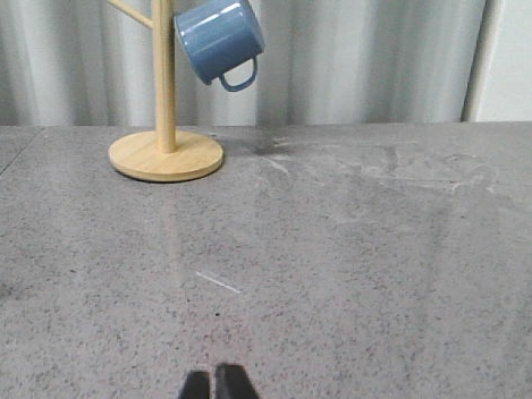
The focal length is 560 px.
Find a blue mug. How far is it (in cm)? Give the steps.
Pixel: (219, 33)
Endpoints: (189, 61), (260, 29)
Apparent span = sqrt((260 - 189)^2 + (61 - 29)^2) = 78 px
Physical span: about 7.4 cm
Distance from the camera = focal length * physical span / apparent span = 560 * 7.4 / 78 = 53.1 cm
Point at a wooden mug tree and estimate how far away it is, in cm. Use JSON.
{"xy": [166, 153], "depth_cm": 60.8}
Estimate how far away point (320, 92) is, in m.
0.759
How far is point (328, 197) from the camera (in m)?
0.541
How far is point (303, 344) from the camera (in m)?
0.352
